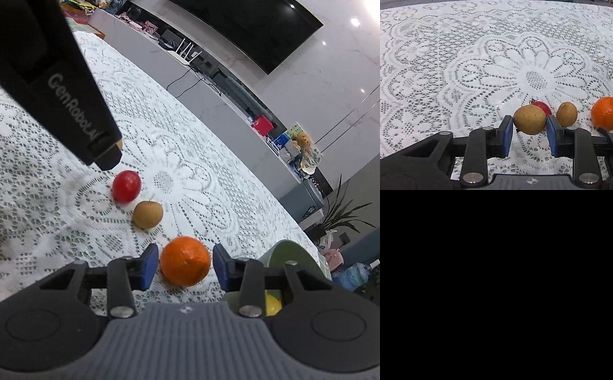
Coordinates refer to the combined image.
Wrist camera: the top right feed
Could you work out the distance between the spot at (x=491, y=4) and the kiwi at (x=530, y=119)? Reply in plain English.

The distance separating the spot at (x=491, y=4) and the kiwi at (x=530, y=119) is roughly 36.7 cm.

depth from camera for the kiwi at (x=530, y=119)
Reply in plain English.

The kiwi at (x=530, y=119) is at a depth of 14.5 cm.

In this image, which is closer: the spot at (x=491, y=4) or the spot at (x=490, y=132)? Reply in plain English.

Between the spot at (x=491, y=4) and the spot at (x=490, y=132), the one closer to the camera is the spot at (x=490, y=132).

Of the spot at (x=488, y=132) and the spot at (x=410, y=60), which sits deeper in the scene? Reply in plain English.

Of the pair the spot at (x=488, y=132) and the spot at (x=410, y=60), the one farther out is the spot at (x=410, y=60).

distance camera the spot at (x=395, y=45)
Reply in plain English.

Measured from the camera, the spot at (x=395, y=45) is 30.6 cm away.

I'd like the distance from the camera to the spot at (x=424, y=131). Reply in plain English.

The camera's distance to the spot at (x=424, y=131) comes out to 20.8 cm.

